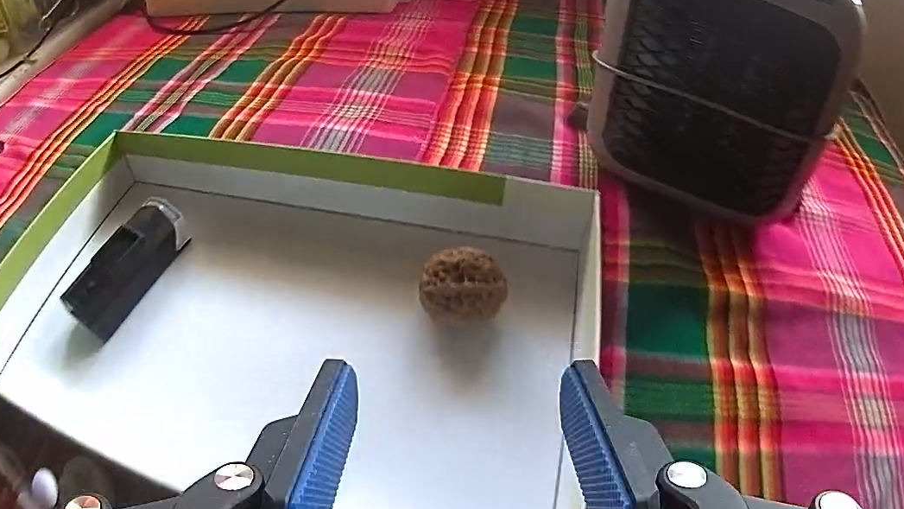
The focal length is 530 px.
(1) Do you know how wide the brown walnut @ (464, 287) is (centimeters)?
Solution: 3.1cm.
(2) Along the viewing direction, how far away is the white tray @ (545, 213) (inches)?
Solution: 8.5in.
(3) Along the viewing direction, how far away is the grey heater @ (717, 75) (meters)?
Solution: 0.196m.
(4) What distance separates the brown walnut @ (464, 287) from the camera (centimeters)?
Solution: 18.5cm.
